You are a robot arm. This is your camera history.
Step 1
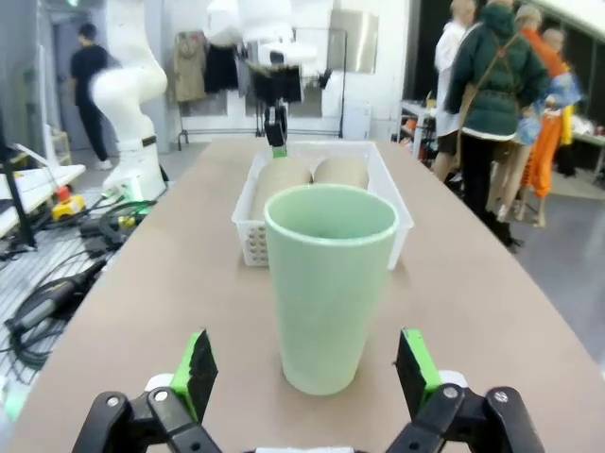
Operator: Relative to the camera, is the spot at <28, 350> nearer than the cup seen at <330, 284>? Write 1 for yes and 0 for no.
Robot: 0
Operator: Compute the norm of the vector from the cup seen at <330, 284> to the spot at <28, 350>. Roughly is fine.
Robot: Around 0.6 metres.
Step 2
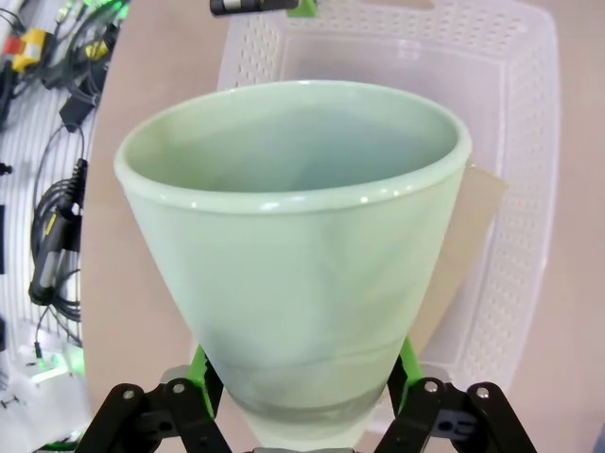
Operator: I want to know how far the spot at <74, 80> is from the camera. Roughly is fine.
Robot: Close to 0.4 metres.
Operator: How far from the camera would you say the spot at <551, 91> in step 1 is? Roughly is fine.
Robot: I'd say 1.5 metres.
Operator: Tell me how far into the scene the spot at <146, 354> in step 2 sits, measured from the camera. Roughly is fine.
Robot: That's 0.3 metres.
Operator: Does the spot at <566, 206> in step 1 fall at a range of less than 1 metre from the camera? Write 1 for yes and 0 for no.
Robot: 0
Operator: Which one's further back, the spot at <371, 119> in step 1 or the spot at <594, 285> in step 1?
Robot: It's the spot at <371, 119> in step 1.
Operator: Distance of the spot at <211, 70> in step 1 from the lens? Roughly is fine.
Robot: 3.5 metres from the camera.
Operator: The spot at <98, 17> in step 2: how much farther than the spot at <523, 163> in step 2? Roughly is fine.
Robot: About 0.2 metres further away.
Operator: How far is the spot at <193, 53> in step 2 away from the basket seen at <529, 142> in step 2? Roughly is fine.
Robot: I get 0.3 metres.
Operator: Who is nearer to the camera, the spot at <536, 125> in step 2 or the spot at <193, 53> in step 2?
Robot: The spot at <536, 125> in step 2 is nearer.
